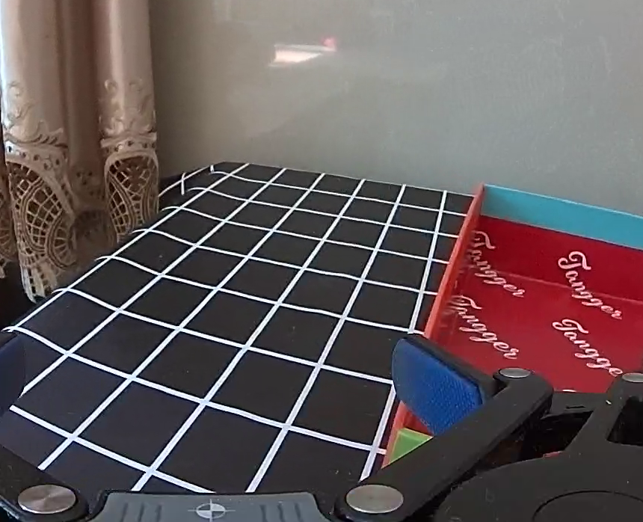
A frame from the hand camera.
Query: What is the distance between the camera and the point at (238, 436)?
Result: 22.5cm
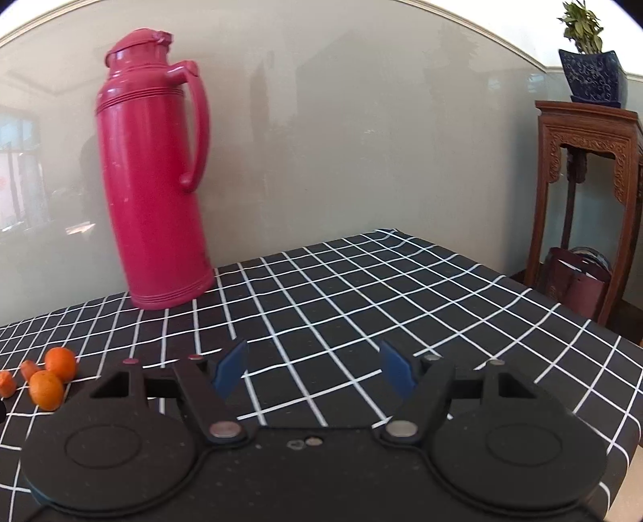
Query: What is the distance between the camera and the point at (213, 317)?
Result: 32.9cm
